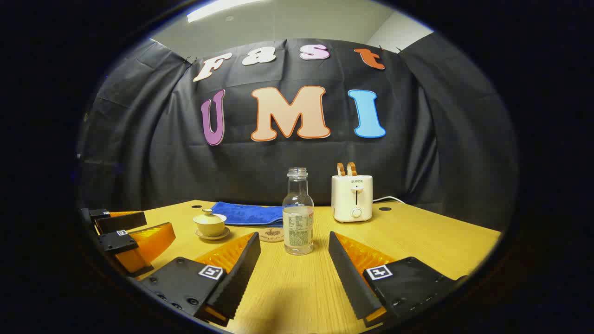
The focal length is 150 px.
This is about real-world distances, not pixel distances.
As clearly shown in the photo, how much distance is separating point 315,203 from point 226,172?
1.563 feet

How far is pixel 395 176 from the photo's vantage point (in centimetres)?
64.5

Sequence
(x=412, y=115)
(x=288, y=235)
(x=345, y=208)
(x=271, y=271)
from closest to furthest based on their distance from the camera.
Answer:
(x=271, y=271) < (x=288, y=235) < (x=345, y=208) < (x=412, y=115)

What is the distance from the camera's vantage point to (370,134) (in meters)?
0.641

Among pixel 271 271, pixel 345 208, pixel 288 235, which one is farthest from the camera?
pixel 345 208

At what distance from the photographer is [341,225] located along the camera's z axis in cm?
44.0

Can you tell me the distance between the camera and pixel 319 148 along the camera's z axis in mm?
658

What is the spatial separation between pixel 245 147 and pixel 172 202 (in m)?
0.595

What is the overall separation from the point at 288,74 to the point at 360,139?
1.809 ft

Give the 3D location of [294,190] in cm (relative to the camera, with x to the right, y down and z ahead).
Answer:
(-0.6, 4.3, 28.1)

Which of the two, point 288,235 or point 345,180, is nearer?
point 288,235

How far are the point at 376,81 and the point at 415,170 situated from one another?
616mm

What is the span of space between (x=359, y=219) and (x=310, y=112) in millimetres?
554

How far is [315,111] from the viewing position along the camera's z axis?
641mm

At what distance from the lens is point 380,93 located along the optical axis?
628 millimetres

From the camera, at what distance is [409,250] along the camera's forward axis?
21.1cm

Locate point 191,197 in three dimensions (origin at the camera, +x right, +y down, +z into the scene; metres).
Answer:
(-0.590, 0.168, 0.655)

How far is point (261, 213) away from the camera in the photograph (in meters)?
0.497

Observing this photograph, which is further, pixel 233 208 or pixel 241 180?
pixel 241 180

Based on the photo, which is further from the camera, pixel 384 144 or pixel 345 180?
pixel 384 144

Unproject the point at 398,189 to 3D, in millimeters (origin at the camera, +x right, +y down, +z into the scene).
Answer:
(535, 116, 650)

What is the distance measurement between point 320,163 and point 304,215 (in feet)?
1.409

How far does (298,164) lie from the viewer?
669 millimetres
